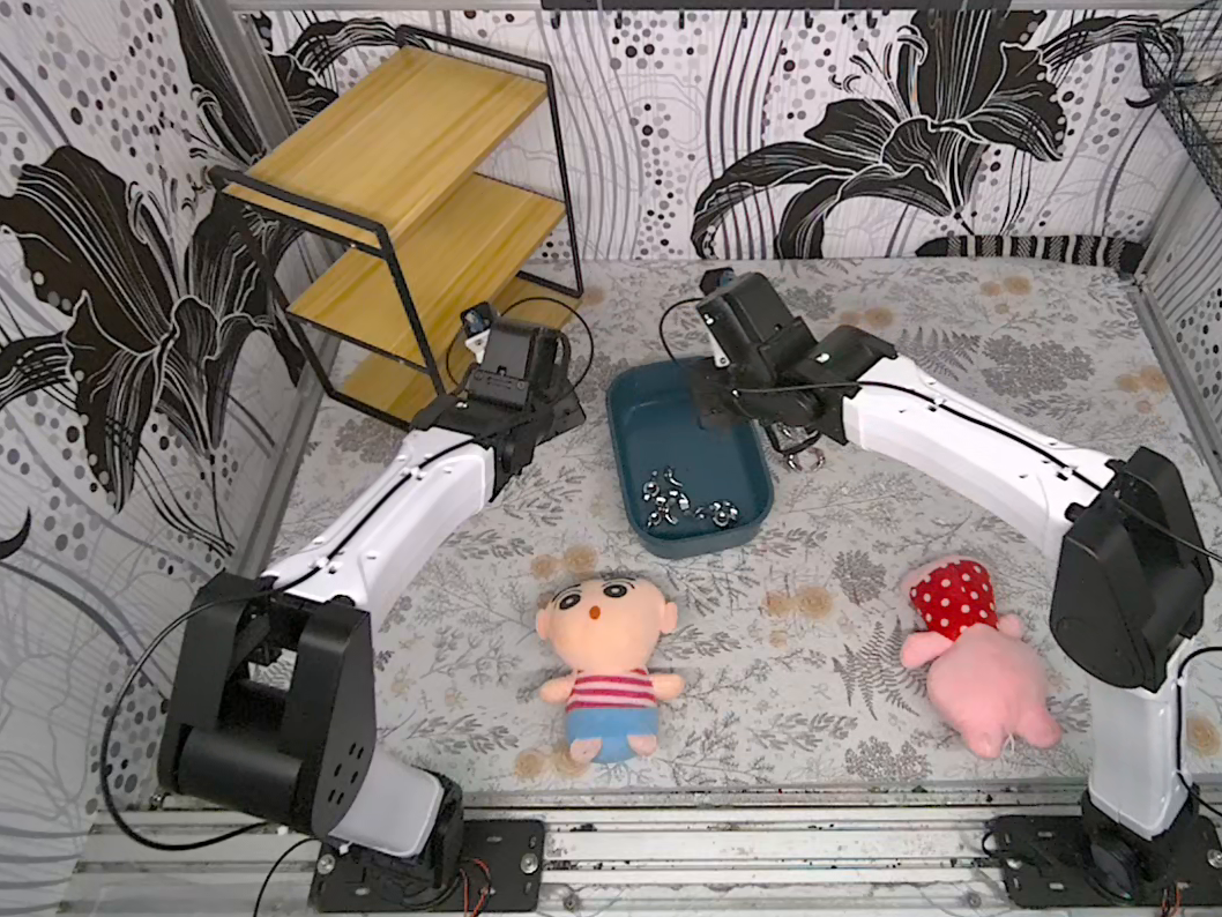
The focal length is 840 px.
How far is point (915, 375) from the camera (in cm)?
61.3
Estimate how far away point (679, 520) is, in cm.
96.5
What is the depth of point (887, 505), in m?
0.99
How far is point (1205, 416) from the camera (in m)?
1.12
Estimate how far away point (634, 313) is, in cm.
117.9
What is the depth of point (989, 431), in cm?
55.9
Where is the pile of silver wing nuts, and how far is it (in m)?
(665, 502), 0.979 m
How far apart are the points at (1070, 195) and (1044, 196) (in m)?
0.04
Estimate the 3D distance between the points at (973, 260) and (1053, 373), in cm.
22.1
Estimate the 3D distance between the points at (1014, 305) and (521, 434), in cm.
80.0
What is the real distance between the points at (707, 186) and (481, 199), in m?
0.31
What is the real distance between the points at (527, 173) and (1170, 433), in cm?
89.7
